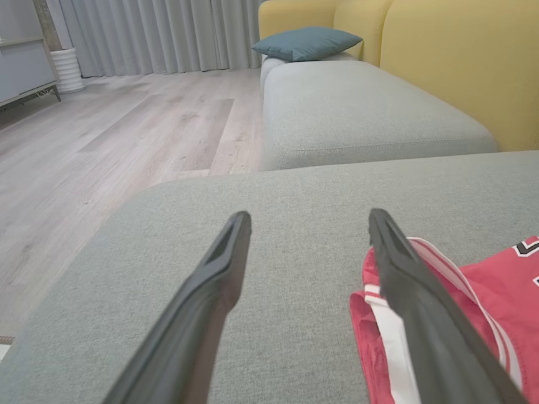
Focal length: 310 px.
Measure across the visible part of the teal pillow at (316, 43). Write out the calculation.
Physical span: about 63.9 cm
Edges: (252, 46), (360, 41)
Apparent span = sqrt((360 - 252)^2 + (46 - 41)^2) = 108 px
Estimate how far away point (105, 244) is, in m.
0.373
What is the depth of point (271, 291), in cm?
28.2
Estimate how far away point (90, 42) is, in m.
3.223
